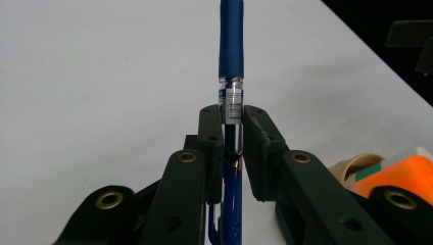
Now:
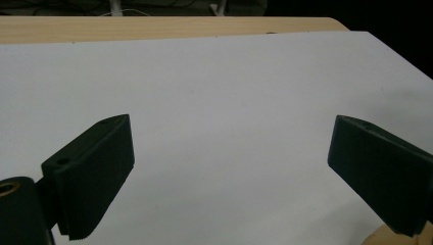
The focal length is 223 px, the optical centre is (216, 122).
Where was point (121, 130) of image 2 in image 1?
on the gripper
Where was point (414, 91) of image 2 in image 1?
[350, 56]
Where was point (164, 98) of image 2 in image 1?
[94, 66]
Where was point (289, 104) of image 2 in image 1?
hidden
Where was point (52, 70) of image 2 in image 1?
out of view
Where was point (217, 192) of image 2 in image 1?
[151, 161]
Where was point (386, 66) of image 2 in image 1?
[329, 32]
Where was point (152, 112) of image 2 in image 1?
[79, 82]
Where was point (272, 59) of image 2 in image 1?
[216, 23]
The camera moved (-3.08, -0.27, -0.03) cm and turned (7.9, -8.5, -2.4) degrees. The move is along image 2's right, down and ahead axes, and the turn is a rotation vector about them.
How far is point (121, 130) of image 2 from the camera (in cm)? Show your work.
Same point in image 1: it moves with the camera, so can't triangulate
Depth ~ 8.8 cm
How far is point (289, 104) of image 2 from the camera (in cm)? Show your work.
Same point in image 1: hidden, so can't triangulate
Depth ~ 29.1 cm
